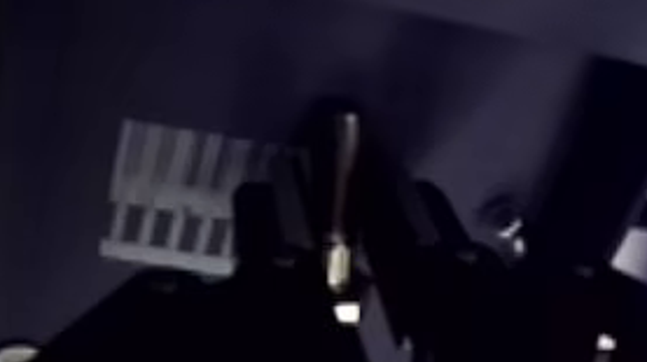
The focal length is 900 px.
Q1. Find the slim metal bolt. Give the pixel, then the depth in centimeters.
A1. [344, 155], 17.4cm

